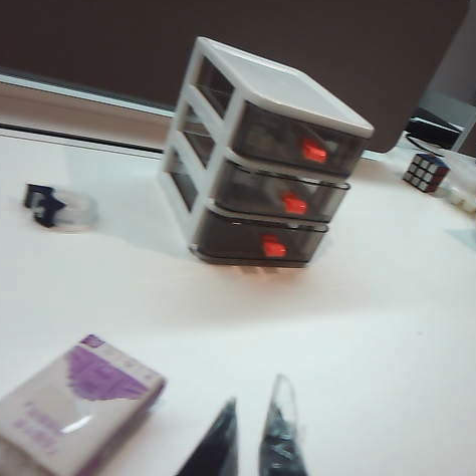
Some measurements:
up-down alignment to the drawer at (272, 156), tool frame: 51 mm down.
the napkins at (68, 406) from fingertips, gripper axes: 102 mm left, 99 mm down, 88 mm forward.
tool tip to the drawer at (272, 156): 317 mm.
